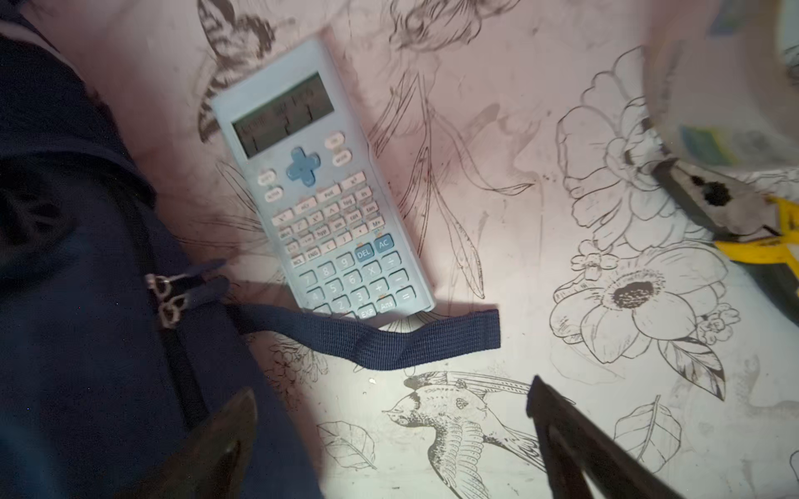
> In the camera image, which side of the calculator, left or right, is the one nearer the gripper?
right
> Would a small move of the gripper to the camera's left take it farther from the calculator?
no
